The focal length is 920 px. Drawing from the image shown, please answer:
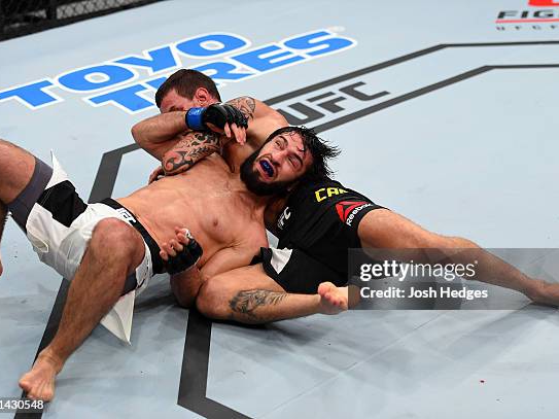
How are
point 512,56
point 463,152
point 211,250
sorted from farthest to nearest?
point 512,56
point 463,152
point 211,250

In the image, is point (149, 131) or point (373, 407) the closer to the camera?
point (373, 407)

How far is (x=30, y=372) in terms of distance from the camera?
9.30ft

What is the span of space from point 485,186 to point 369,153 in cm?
62

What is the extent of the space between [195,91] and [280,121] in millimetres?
377

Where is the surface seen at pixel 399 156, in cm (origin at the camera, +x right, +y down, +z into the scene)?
(58, -25, 441)

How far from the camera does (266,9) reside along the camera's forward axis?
651 centimetres

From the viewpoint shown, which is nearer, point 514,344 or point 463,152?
point 514,344

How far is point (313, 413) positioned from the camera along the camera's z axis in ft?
9.14

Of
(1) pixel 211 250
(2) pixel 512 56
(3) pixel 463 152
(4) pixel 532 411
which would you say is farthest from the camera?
(2) pixel 512 56

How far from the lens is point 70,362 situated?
9.90 feet

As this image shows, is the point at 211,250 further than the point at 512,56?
No

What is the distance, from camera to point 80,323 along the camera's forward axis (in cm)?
292

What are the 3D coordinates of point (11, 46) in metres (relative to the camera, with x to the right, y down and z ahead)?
(-1.70, -1.03, 5.87)

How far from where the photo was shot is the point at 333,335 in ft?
10.4

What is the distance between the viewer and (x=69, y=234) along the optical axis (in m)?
3.01

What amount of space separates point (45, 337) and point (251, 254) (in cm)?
78

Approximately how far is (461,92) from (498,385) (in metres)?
2.54

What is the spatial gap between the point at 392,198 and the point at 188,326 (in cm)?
122

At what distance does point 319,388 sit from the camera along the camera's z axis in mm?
2895

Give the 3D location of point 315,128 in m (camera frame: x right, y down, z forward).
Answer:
(0.18, -0.41, 4.67)

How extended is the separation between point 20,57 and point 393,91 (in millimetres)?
2324

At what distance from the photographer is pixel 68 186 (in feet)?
10.3
